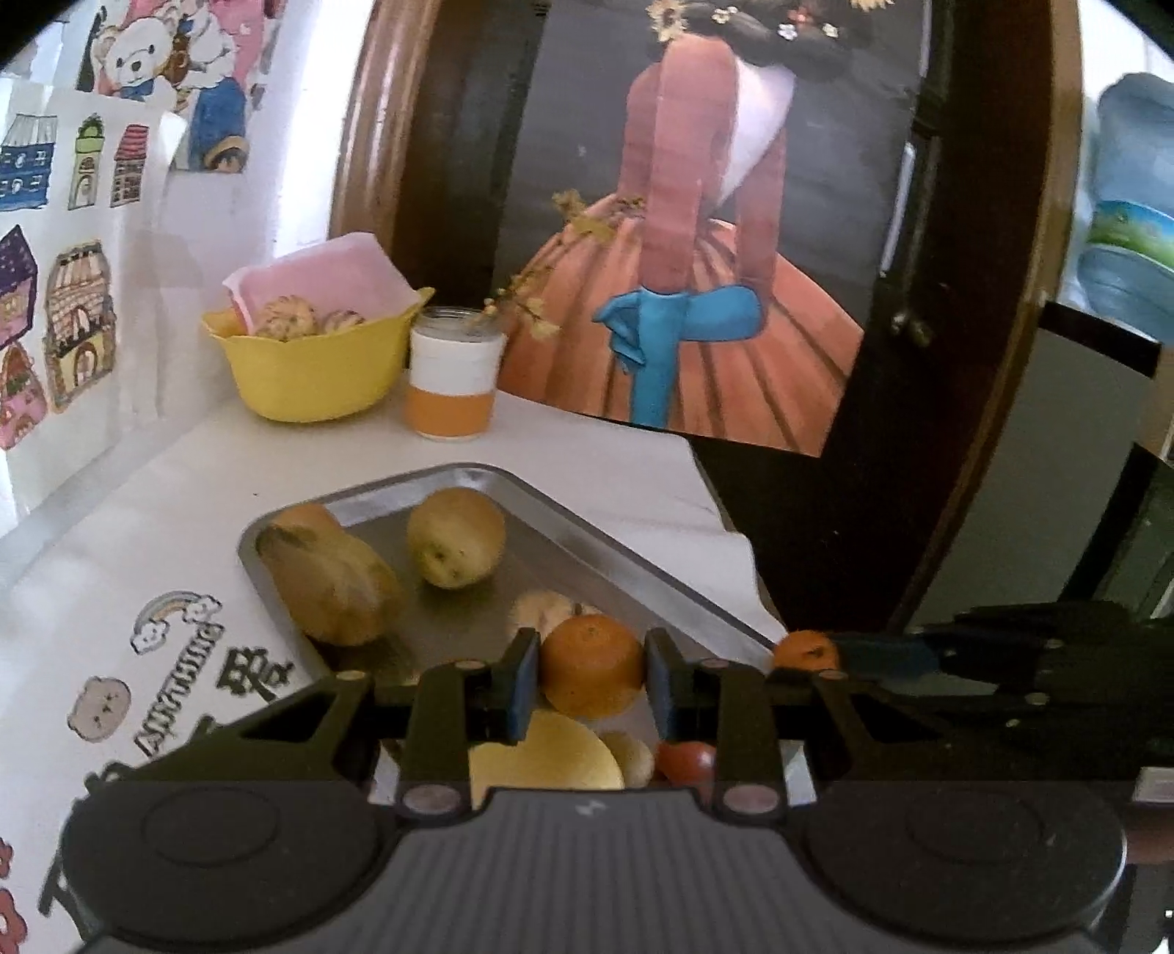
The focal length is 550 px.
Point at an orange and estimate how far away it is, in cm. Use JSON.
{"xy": [593, 660], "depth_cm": 13.9}
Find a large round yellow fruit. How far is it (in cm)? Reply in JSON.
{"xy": [458, 528], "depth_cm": 27.5}
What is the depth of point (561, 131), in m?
0.626
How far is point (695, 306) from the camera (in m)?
0.764
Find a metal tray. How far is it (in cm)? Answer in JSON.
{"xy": [556, 551], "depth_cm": 34.6}
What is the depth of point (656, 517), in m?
0.421
